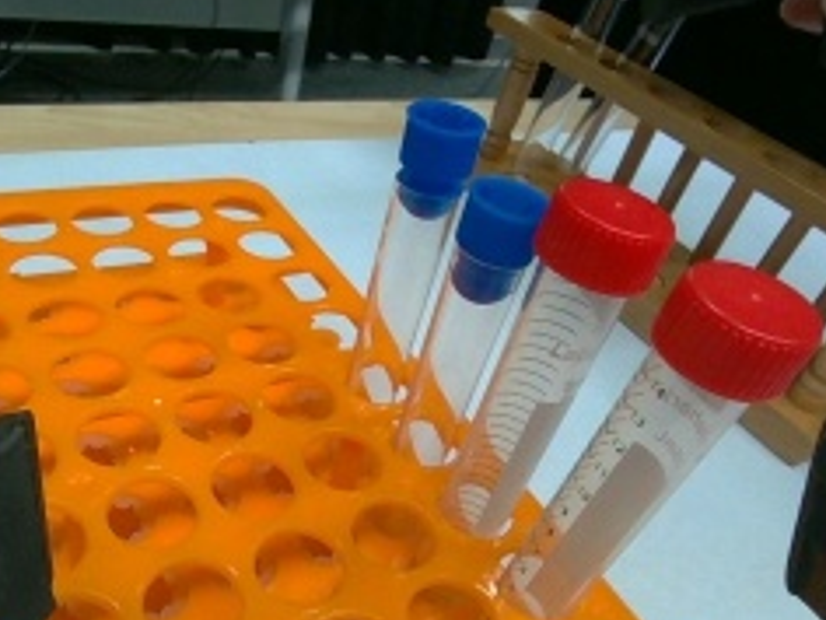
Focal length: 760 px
Q: Which side of the blue-capped tube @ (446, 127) needs a block so the red cap @ (736, 334) can't slide sideways into it, right or left, from the camera's view?
1: right 2: left
A: 1
Q: Trimming the image from the bottom edge upward, which of the blue-capped tube or the red cap @ (736, 334) stays visible longer?
1: the blue-capped tube 2: the red cap
A: 1
Q: Reading the image line by line, starting at the top like a page of text, which of the red cap @ (736, 334) or the blue-capped tube comes earlier?
1: the red cap 2: the blue-capped tube
A: 2
Q: If the photo were cut vertically halfway between the blue-capped tube and the red cap @ (736, 334), would the blue-capped tube be on the left or right piece?
1: right 2: left
A: 2
